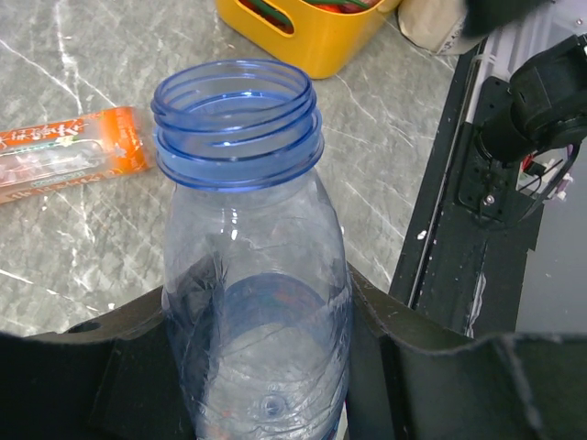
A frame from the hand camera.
Prompt: Estimate depth: the surface at [119, 32]. I need it in cm. Roughly is fine.
Response: 42

Prompt: Given the surface at [440, 159] and the surface at [138, 409], return the one farther from the camera.
Response: surface at [440, 159]

Prompt: Which is nearer to the camera, would you say: the surface at [157, 274] or the surface at [312, 72]?
Response: surface at [157, 274]

Prompt: What is the distance between the camera and the surface at [216, 187]? I need it in cm. Roughly is fine.
Response: 6

Prompt: what depth is the surface at [359, 261] at
I need it in cm. Roughly is fine.
Response: 39

